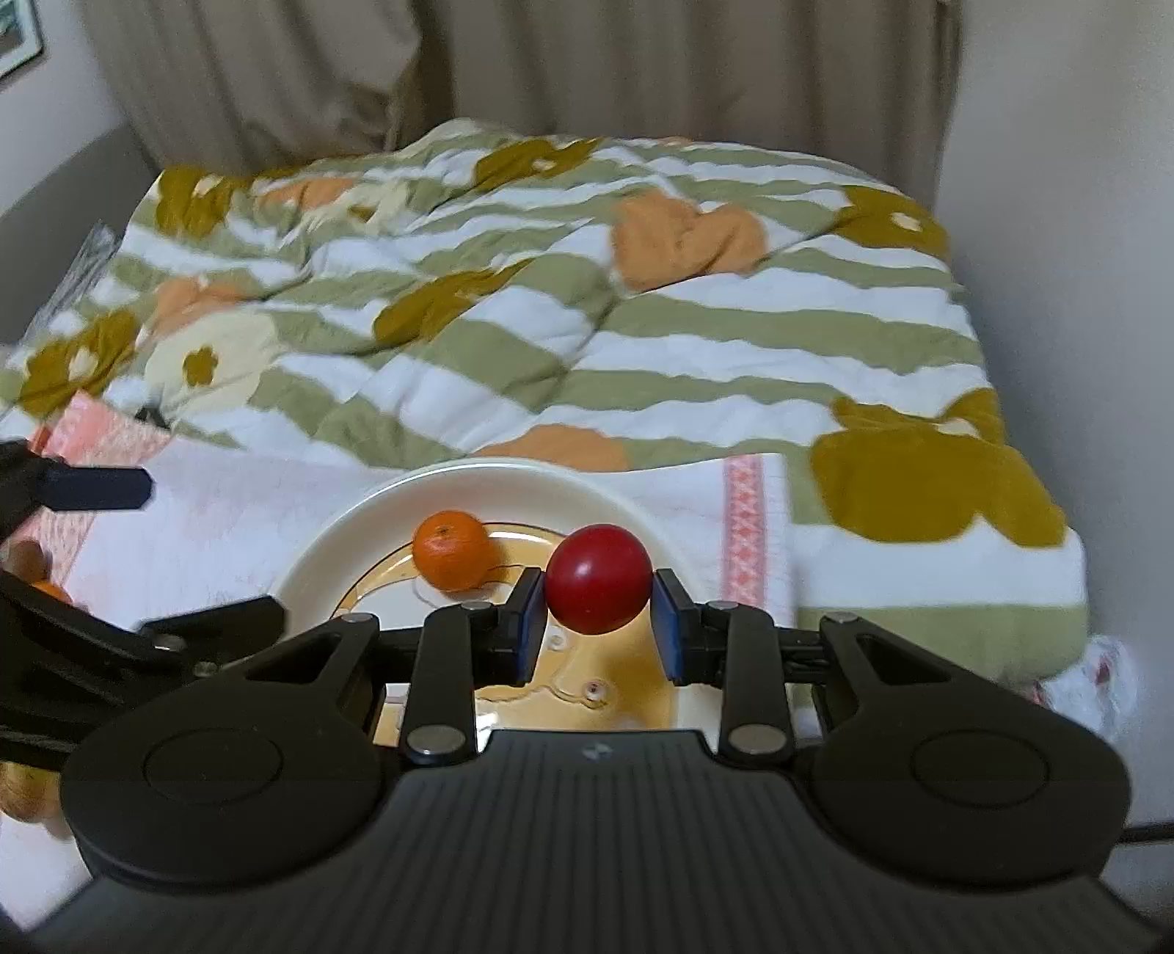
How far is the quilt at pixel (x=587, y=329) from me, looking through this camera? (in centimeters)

Around 63.2 centimeters.

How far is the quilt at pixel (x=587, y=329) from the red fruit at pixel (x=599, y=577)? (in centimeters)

Estimated: 52.7 centimeters.

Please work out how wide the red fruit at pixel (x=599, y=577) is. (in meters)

Roughly 0.030 meters.

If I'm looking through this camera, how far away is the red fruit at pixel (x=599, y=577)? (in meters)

Close to 0.134 meters.

